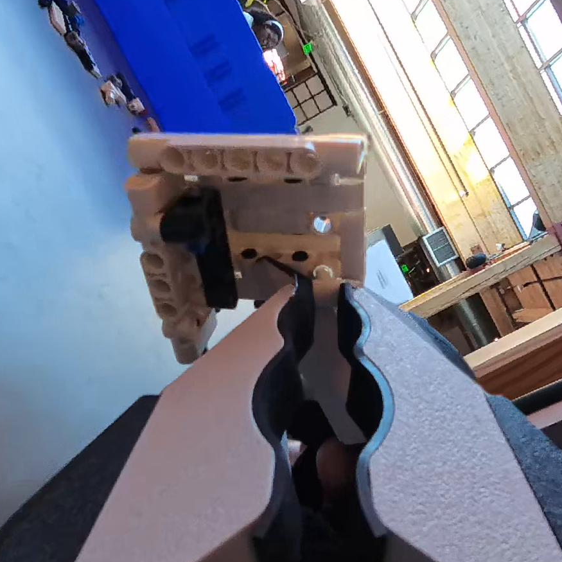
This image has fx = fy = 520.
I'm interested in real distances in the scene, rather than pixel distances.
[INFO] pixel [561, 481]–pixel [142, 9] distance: 0.488 m.
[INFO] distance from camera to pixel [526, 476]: 0.073 m.
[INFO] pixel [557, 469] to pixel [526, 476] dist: 0.005 m.
